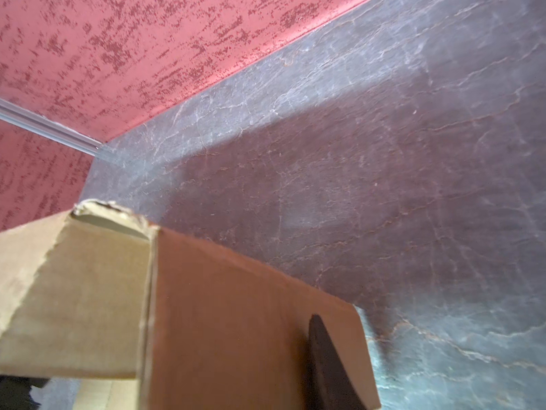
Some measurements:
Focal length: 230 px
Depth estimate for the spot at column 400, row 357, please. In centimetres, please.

roughly 14.2 centimetres

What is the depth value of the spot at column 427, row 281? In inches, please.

roughly 5.7 inches

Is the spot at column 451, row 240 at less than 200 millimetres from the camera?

yes

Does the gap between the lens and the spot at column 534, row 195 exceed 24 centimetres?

no

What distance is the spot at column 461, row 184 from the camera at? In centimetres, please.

roughly 14.5 centimetres

